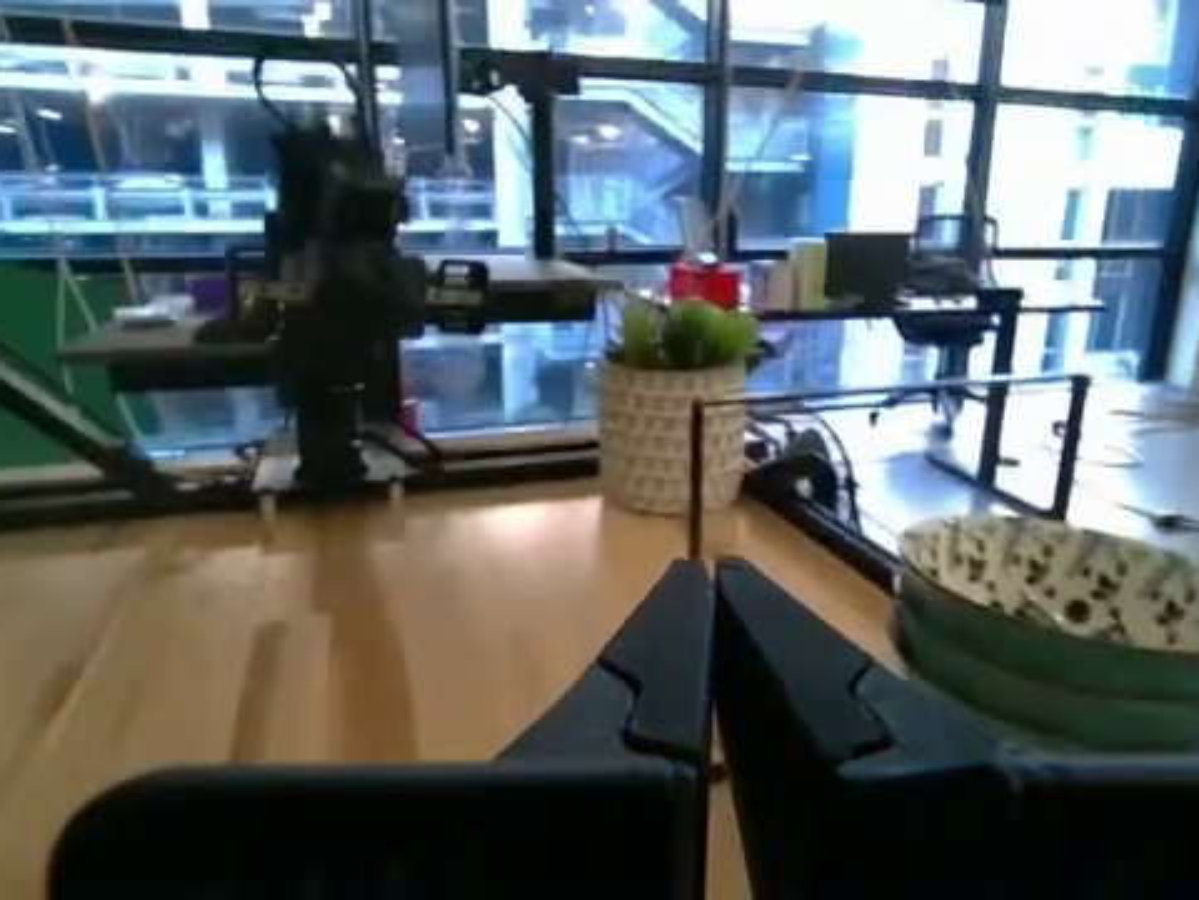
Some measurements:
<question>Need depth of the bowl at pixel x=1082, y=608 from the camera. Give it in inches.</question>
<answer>about 13.0 in</answer>
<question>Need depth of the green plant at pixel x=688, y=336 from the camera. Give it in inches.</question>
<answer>about 27.0 in</answer>
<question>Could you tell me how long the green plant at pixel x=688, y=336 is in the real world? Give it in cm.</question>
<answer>about 12.2 cm</answer>
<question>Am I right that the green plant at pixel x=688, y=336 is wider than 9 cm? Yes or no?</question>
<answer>no</answer>
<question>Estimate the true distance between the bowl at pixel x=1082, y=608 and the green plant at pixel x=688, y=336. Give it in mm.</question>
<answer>about 416 mm</answer>
